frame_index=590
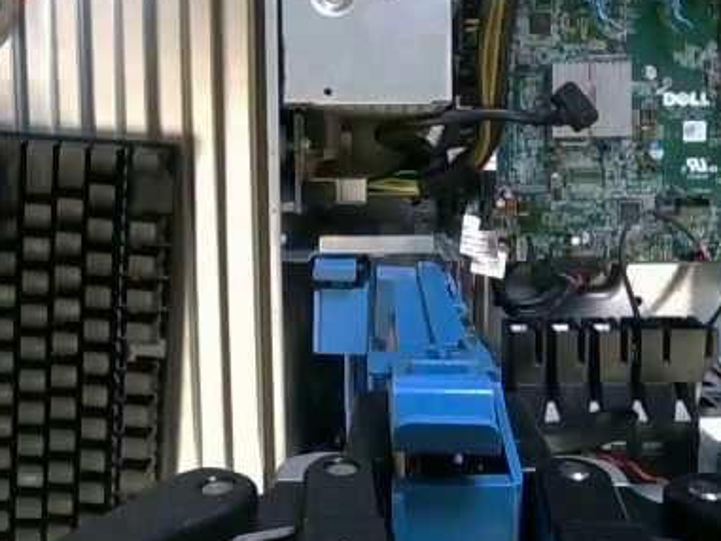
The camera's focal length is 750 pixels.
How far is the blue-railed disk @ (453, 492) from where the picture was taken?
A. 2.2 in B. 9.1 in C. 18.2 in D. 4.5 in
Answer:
D
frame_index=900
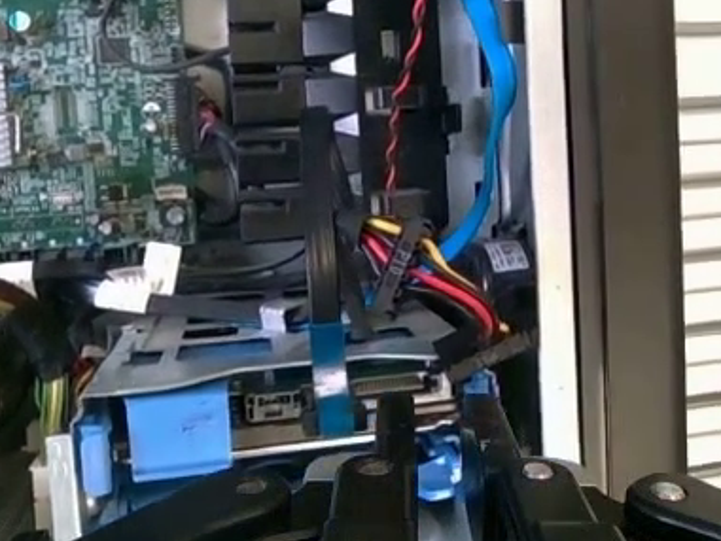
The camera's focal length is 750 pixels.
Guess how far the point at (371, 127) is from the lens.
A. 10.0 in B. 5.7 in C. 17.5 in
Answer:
A
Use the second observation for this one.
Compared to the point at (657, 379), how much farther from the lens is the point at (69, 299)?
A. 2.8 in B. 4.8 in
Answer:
A
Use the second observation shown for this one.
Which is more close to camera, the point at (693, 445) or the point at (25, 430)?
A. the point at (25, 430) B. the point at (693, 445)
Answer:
A
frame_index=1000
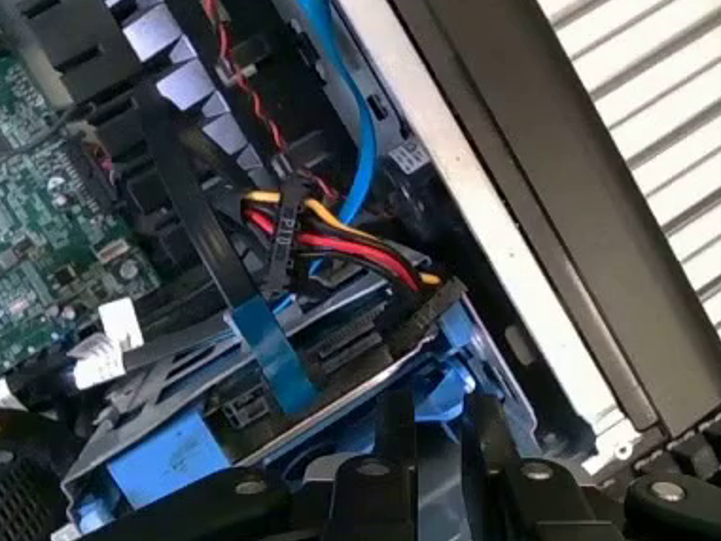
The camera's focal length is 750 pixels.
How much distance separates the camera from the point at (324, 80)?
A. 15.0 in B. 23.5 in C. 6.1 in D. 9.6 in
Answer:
D
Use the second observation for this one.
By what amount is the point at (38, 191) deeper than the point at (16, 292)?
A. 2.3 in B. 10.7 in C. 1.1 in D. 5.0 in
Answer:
A
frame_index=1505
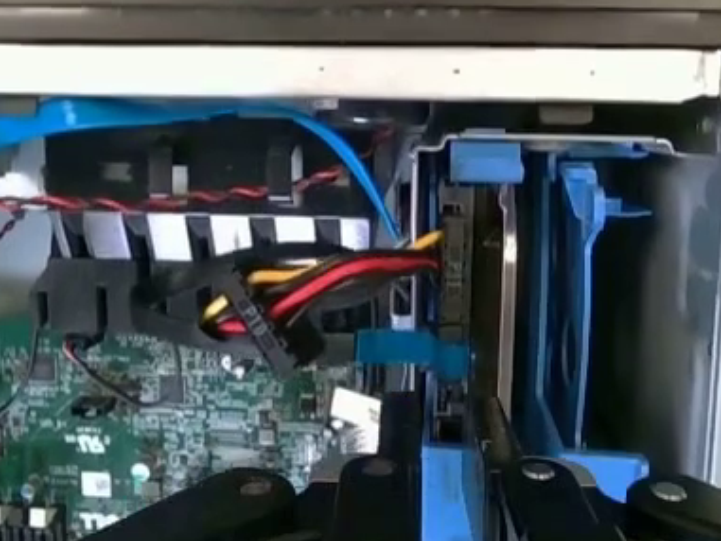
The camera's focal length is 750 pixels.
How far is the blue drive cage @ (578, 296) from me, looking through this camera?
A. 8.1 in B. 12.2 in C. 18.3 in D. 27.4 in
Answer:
A
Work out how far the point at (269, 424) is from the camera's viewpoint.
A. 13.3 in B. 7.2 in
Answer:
A
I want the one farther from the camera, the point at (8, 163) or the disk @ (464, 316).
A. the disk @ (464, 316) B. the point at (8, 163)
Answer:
B
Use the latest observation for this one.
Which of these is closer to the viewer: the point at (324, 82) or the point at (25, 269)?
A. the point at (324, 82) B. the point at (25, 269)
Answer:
A
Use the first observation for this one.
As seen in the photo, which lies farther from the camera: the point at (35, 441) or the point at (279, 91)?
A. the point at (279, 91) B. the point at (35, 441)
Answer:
B
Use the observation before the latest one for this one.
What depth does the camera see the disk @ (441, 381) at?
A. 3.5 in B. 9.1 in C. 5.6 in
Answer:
B
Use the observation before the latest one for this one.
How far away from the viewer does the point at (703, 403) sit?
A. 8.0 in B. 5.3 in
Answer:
A
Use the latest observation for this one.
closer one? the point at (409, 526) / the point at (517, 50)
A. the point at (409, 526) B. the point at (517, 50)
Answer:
A
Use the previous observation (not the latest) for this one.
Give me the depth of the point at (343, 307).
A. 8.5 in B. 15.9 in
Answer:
A
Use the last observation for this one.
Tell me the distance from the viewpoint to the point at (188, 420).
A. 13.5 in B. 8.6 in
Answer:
A
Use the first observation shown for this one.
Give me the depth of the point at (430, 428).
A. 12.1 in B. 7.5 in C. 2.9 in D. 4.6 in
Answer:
D
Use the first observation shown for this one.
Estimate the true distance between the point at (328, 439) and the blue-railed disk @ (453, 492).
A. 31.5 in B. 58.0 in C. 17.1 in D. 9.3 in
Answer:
D
